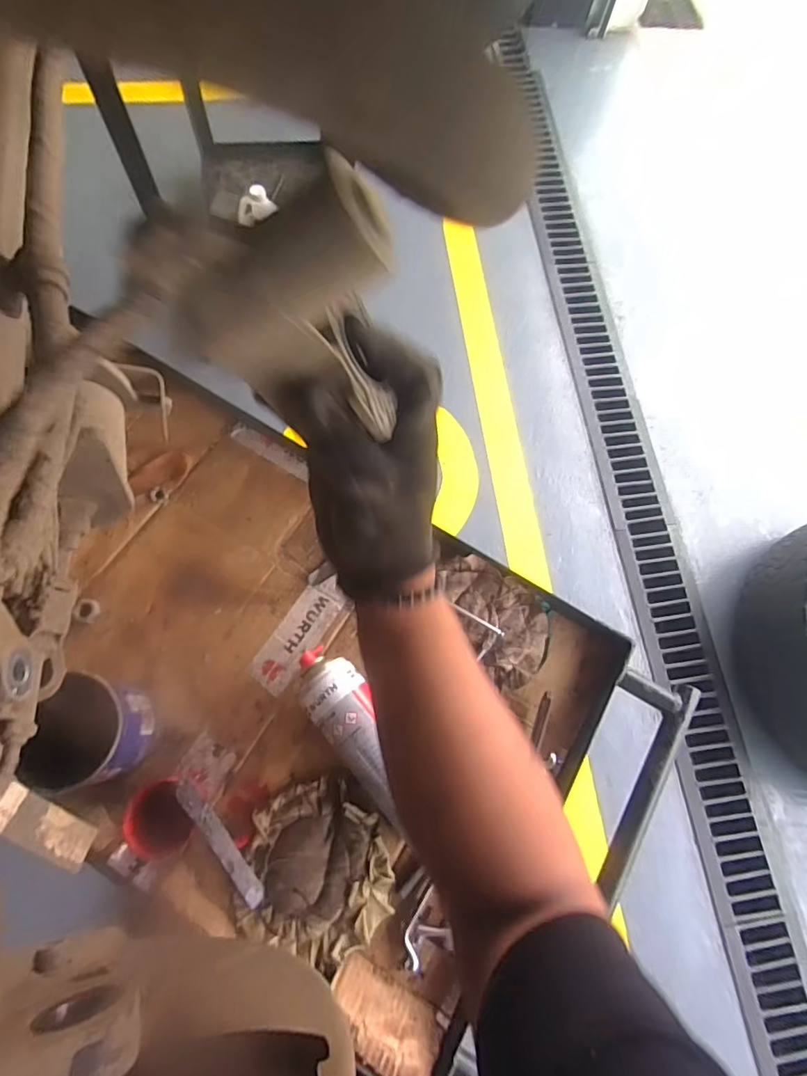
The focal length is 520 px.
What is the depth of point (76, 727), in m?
0.461
